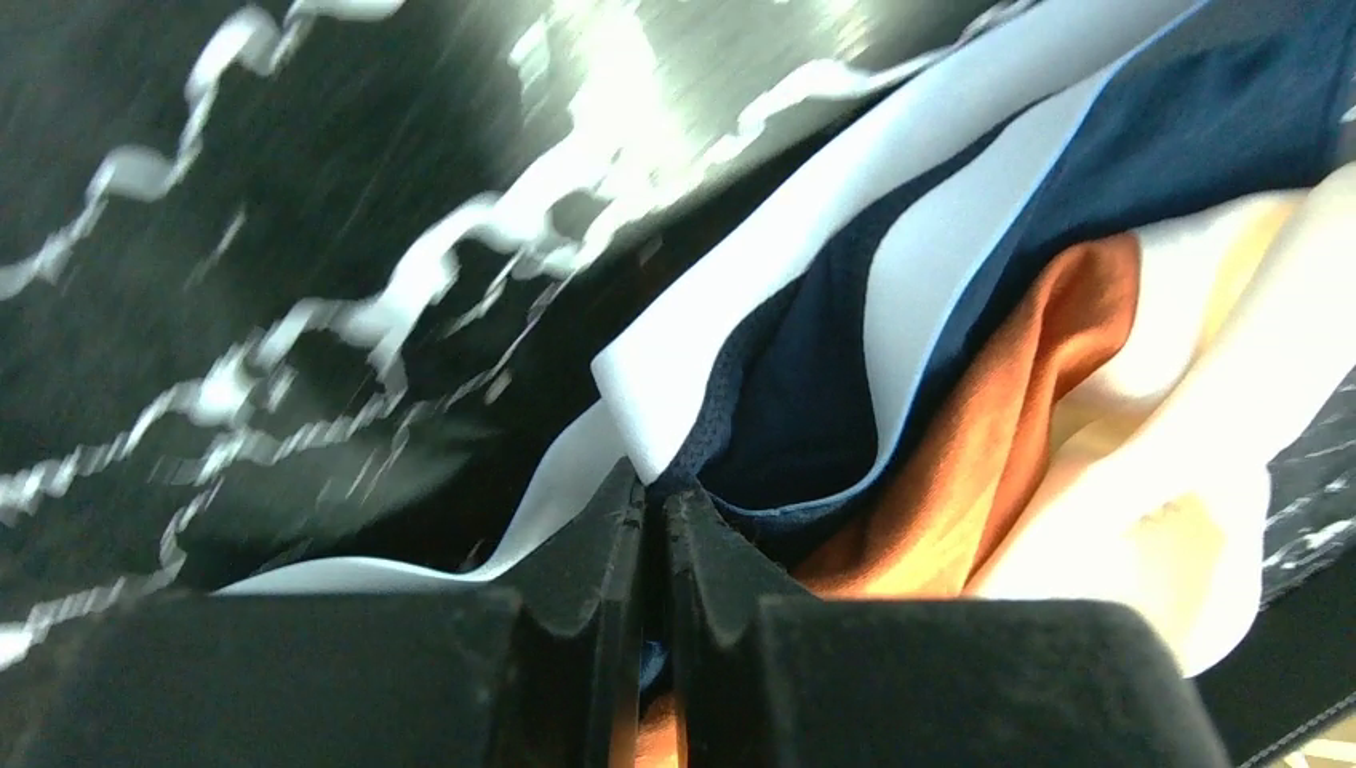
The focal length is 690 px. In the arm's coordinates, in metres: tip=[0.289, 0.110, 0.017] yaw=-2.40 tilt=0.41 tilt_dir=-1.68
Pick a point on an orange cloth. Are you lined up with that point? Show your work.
Orange cloth: pixel (910, 548)
Spot straight below the gripper: (650, 464)
Offset right in the picture ≈ 0.041 m
Offset up in the picture ≈ -0.002 m
Picture right, in the arm's axes = (cos(yaw), sin(yaw)) = (cos(-2.40), sin(-2.40)) = (-0.737, -0.675)
Picture up, in the arm's axes = (-sin(yaw), cos(yaw)) = (0.675, -0.737)
Move = offset right · picture right + offset up · picture up = 0.041 · (-0.737, -0.675) + (-0.002) · (0.675, -0.737) = (-0.032, -0.026) m
Target = tip + move = (0.289, 0.110) + (-0.032, -0.026) = (0.257, 0.084) m
Distance to move = √((-0.032)² + (-0.026)²) = 0.041 m
Lined up (within 0.02 m)? 0.041 ≥ 0.02, so no
